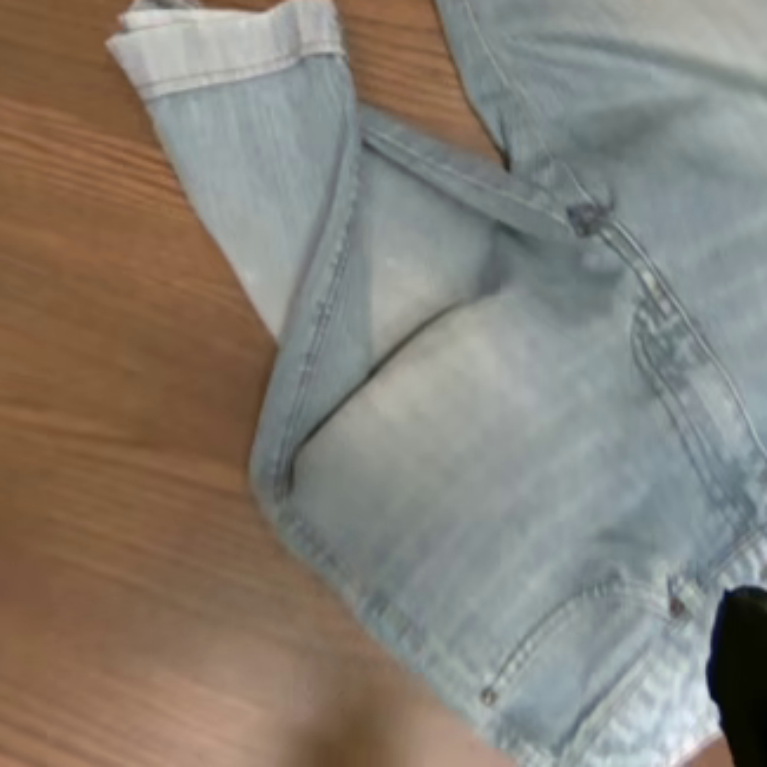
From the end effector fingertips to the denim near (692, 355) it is 37.5 cm.
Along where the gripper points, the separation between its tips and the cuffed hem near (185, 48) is 36.8 cm.
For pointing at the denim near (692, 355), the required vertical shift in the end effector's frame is down.
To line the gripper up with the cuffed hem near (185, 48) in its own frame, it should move 9.0 cm left and 3.4 cm up.
